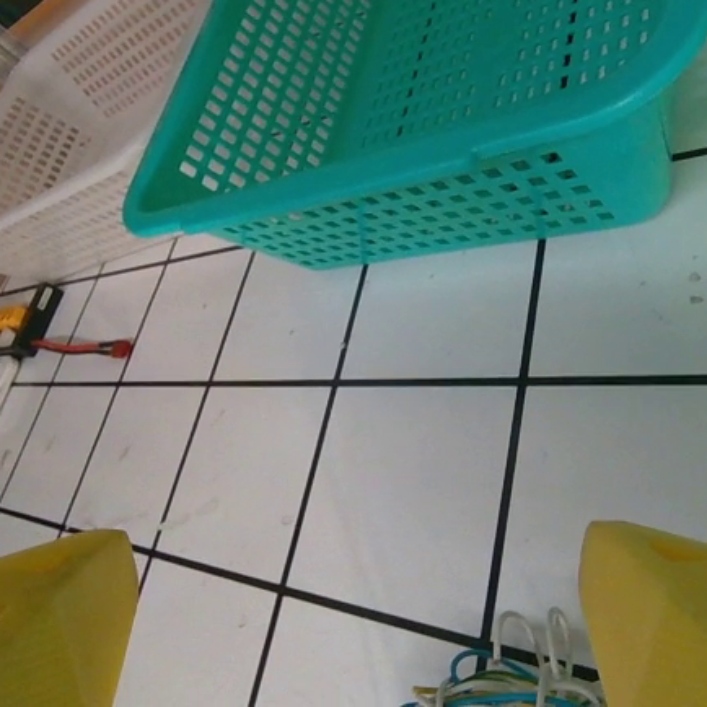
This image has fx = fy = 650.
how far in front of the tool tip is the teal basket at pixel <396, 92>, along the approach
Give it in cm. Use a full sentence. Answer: Counting only the direction the gripper points, the teal basket at pixel <396, 92> is ahead of the jaw tips by 35.5cm.
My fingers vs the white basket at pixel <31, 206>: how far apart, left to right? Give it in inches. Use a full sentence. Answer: The arm's lateral step to align the jaws with the white basket at pixel <31, 206> is 7.9in left.
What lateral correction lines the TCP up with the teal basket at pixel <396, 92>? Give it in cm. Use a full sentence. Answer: Laterally, the teal basket at pixel <396, 92> lies away from the gripper tips by 3.2cm right.
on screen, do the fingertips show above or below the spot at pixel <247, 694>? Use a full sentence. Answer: The fingertips appear above the spot at pixel <247, 694> in the frame.
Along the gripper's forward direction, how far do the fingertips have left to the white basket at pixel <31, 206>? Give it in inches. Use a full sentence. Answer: In the gripper's forward direction, the gap from the tips to the white basket at pixel <31, 206> measures 13.0in.
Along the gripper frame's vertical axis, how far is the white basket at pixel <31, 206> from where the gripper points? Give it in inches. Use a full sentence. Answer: In the tool frame, the vertical correction needed to align with the white basket at pixel <31, 206> is 1.7in down.
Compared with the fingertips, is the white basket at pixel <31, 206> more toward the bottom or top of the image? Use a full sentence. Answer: The white basket at pixel <31, 206> is closer to the top edge than the fingertips.
